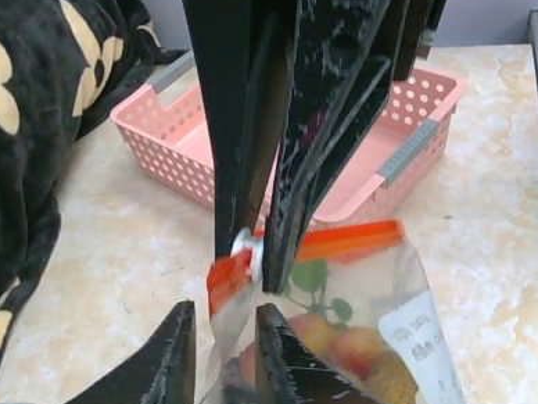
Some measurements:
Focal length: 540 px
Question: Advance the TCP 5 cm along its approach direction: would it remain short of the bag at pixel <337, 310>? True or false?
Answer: false

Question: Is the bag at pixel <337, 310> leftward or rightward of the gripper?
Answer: The answer is right.

